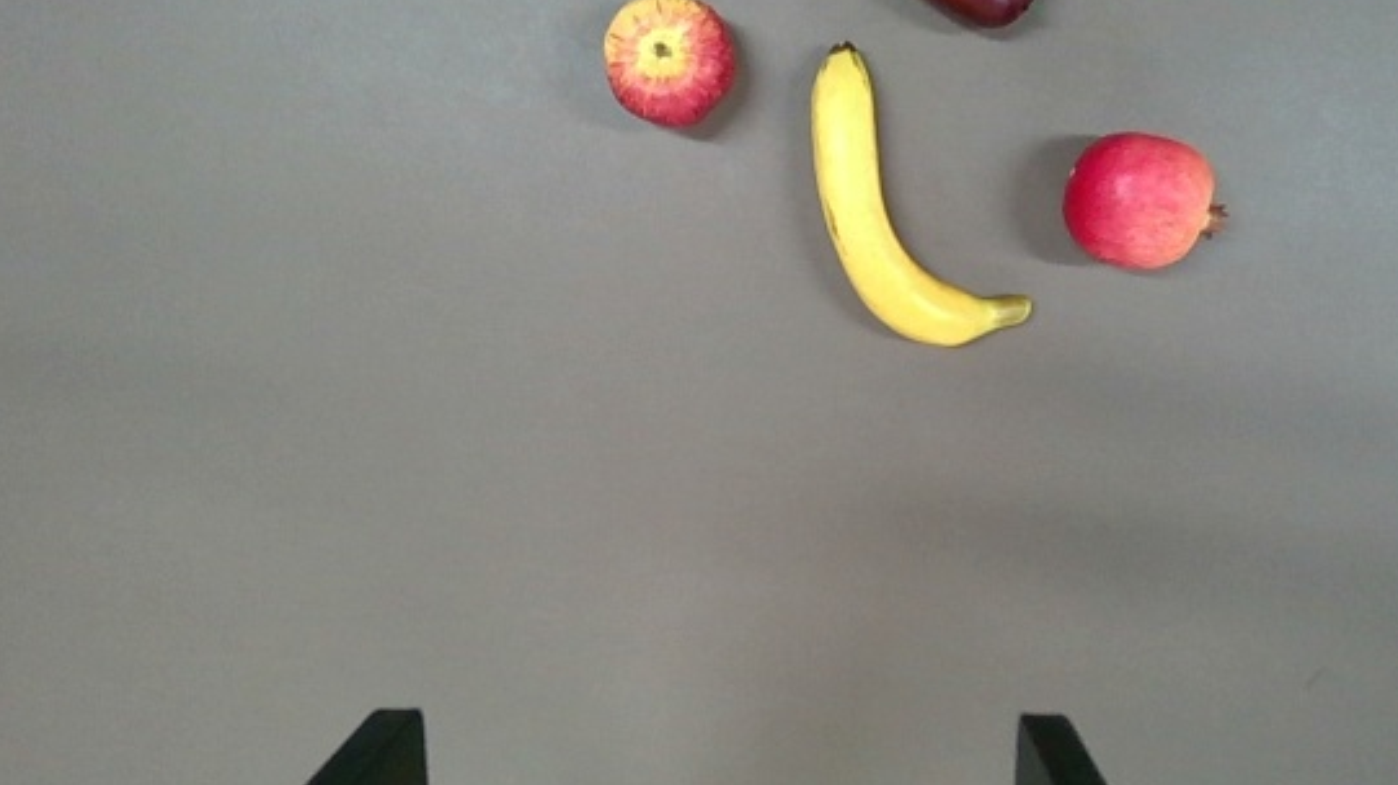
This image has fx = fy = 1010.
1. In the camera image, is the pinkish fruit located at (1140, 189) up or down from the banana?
up
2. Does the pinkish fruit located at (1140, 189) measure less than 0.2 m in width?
yep
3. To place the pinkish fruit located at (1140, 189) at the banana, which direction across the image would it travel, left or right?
left
